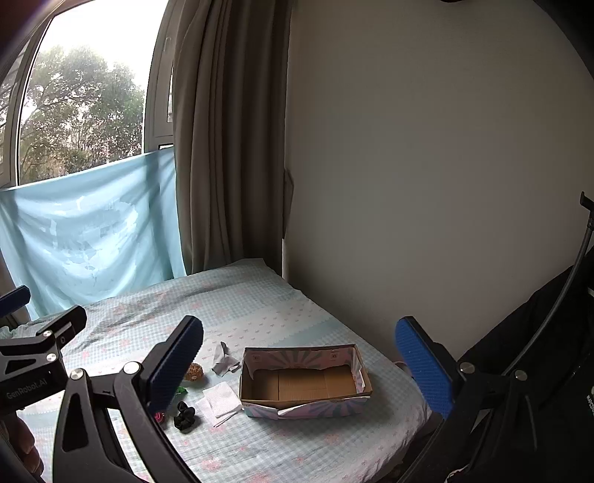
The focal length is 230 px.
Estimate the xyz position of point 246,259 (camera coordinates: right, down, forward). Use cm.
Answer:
(-26.8, 2.4, 115.6)

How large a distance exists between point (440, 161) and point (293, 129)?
28.32 inches

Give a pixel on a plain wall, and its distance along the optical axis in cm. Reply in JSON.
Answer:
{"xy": [426, 185], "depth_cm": 57.0}

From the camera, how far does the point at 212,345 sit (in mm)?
681

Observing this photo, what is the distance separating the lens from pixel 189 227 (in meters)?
0.97

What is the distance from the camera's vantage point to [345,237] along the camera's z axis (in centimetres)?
88.3

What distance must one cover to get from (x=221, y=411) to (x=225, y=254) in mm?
804

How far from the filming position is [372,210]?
756 mm

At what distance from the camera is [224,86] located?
2.670 feet

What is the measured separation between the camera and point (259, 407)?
42.5cm

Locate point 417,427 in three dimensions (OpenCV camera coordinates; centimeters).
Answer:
(32.0, 46.4, 41.5)

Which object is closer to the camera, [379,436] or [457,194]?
[379,436]

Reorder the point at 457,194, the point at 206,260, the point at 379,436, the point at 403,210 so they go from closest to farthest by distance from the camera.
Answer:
the point at 379,436 < the point at 457,194 < the point at 403,210 < the point at 206,260

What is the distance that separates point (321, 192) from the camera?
3.082ft

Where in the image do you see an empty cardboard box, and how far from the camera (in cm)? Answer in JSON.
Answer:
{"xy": [304, 382], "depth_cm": 56.8}

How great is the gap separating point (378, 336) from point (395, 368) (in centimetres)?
21.4

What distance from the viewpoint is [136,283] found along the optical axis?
102.7cm

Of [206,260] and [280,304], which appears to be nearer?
[280,304]

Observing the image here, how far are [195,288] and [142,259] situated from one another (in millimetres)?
438
